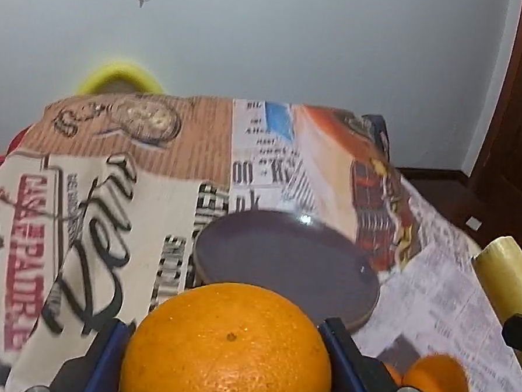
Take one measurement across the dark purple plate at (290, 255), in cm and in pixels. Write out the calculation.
True span ≈ 19.5 cm
Edges: (204, 230), (379, 294)
Span in the image = √((379 - 204)² + (294 - 230)²) = 186 px
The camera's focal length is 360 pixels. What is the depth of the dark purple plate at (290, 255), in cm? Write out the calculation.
Distance from the camera = focal length · true span / span in the image = 360 · 19.5 / 186 = 37.7 cm
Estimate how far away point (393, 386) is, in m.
0.08
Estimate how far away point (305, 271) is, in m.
0.37
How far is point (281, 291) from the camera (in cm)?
34.4
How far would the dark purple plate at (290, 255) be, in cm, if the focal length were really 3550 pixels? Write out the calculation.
Distance from the camera = focal length · true span / span in the image = 3550 · 19.5 / 186 = 372.2 cm
